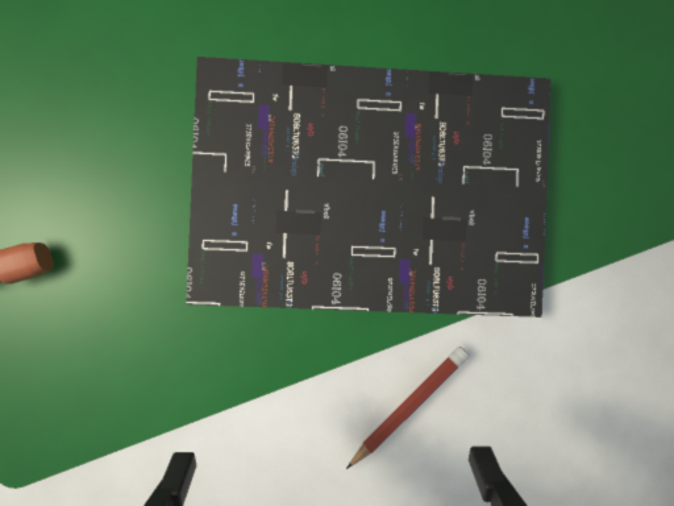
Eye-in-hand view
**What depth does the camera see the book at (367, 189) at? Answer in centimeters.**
approximately 20.3 centimeters

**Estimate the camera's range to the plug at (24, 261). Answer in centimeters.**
approximately 19.1 centimeters

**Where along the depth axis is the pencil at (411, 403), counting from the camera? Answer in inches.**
approximately 8.1 inches

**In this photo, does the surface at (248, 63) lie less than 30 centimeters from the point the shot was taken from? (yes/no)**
yes

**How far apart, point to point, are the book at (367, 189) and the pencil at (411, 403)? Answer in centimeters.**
approximately 11.0 centimeters

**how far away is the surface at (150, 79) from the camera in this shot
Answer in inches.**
approximately 8.2 inches

